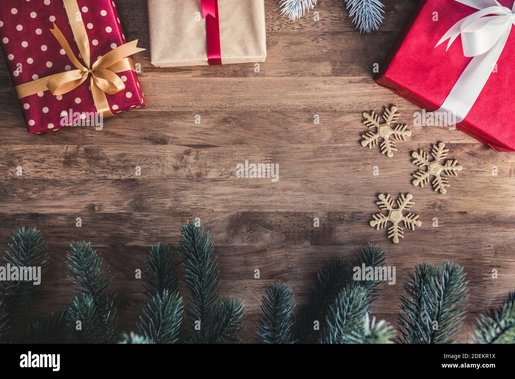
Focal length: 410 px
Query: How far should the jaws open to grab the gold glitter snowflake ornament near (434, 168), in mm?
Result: 60 mm
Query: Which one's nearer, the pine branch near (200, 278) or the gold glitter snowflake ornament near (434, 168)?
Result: the pine branch
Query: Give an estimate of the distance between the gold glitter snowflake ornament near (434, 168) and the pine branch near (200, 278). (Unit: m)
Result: 0.315 m
